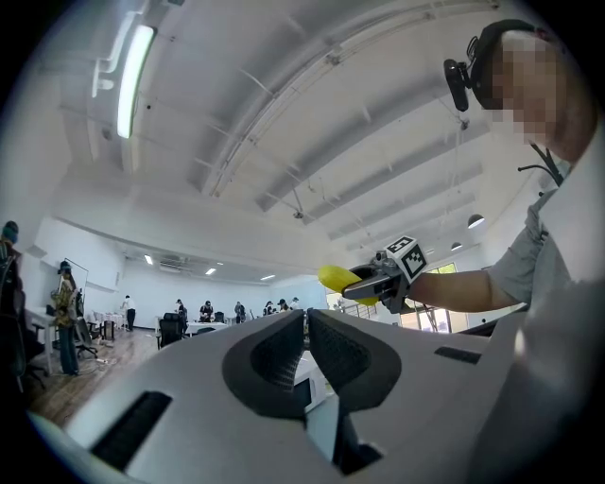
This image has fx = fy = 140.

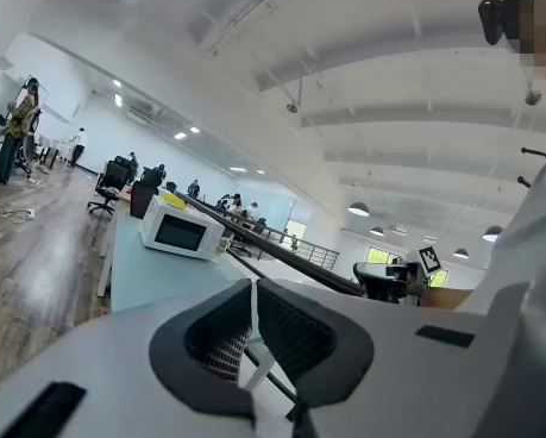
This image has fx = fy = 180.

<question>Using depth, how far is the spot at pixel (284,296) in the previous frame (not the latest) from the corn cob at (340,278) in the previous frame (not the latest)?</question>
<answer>5.56 m or so.</answer>
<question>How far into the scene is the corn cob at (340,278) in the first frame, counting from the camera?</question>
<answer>The camera is 0.27 m from the corn cob at (340,278) in the first frame.</answer>
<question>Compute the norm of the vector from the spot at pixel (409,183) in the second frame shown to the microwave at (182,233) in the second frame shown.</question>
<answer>approx 5.97 m</answer>
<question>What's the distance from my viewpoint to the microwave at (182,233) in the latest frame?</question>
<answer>Maybe 0.94 m.</answer>
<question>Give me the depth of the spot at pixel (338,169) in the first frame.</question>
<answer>2.79 m, roughly.</answer>
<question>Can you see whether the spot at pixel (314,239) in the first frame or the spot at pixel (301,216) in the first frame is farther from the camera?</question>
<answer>That would be the spot at pixel (314,239) in the first frame.</answer>
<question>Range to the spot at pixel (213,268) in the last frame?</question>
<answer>Its depth is about 1.06 m.</answer>
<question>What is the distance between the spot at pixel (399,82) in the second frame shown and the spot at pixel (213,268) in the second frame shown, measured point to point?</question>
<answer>My estimate is 3.50 m.</answer>
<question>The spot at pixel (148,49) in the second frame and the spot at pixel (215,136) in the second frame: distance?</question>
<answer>1.81 m or so.</answer>
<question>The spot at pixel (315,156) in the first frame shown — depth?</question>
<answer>It's about 2.37 m away.</answer>
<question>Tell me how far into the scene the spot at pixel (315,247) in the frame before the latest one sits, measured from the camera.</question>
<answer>That's 4.69 m.</answer>
